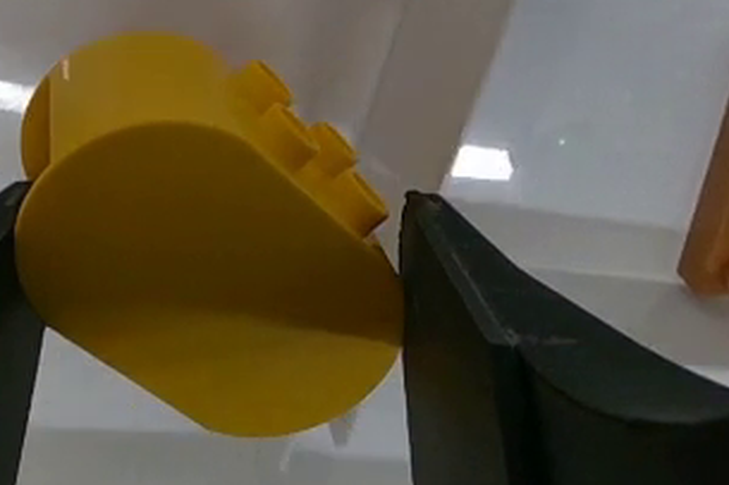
Query: How long is the rounded yellow plastic brick near <194, 223>, measured along its longest visible side? (in inches) Roughly is fine.
Result: Looks like 3 inches.
Query: So how far away from us is the rounded yellow plastic brick near <194, 223> in this picture? (in inches) Roughly is fine.
Result: The rounded yellow plastic brick near <194, 223> sits about 5 inches away.
Query: Test: the rounded yellow plastic brick near <194, 223> width greater than 0.84 inches?
Result: yes
